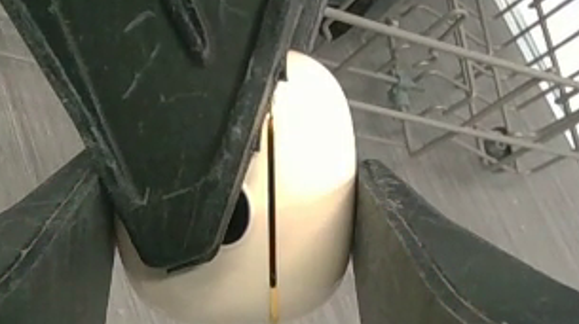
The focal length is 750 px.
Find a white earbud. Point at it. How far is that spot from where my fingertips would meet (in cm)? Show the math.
Where the fingertips would meet: pixel (231, 178), depth ~ 14.9 cm
White earbud: pixel (257, 283), depth ~ 13.1 cm
Ahead = object depth - fingertip depth = 13.1 - 14.9 = -1.8 cm
Right of the fingertips ~ 0.5 cm
Down from the fingertips ~ 1.7 cm
Straight-line distance = sqrt(ahead**2 + right**2 + down**2) = sqrt((-1.8)**2 + 0.5**2 + 1.7**2) = 2.5 cm
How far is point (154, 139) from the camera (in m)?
0.121
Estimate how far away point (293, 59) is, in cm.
13.4
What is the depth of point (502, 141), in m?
0.568
